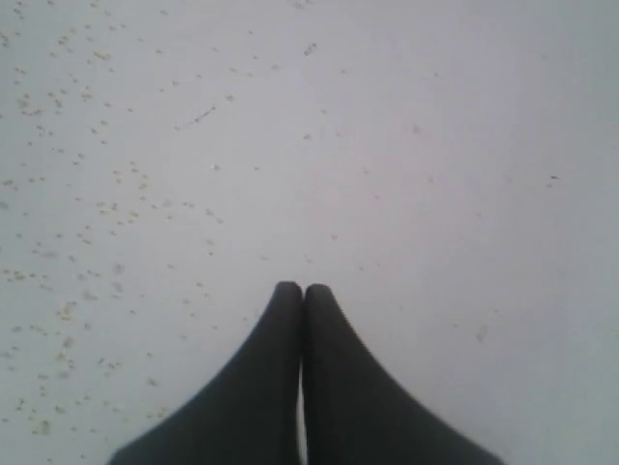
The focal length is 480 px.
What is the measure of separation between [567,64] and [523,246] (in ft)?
0.325

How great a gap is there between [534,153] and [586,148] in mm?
28

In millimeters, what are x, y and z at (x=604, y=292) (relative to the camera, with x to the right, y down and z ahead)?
(153, 41, 249)

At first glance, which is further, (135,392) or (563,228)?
(563,228)

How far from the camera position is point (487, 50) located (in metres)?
0.251

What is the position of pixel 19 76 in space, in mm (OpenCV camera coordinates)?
(-139, -66, 232)

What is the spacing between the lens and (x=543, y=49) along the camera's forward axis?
0.831 ft

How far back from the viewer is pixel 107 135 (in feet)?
0.768

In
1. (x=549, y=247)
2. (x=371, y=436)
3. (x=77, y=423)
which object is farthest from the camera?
(x=549, y=247)

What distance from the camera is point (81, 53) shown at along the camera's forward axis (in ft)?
0.770

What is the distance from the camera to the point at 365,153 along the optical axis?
0.244m

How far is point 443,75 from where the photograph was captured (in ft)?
0.815

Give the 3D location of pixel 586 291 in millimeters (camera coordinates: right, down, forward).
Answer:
(143, 41, 248)

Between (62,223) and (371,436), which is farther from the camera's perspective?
(62,223)

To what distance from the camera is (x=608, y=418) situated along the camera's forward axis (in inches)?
9.68

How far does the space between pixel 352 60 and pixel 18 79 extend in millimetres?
163

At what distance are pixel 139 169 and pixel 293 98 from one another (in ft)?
0.275

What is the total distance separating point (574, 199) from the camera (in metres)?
0.250

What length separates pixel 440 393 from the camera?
0.240 metres

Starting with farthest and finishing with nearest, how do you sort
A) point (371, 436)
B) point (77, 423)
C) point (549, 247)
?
1. point (549, 247)
2. point (77, 423)
3. point (371, 436)

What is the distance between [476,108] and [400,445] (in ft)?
0.714

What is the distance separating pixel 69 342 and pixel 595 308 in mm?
262

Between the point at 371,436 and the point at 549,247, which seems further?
the point at 549,247
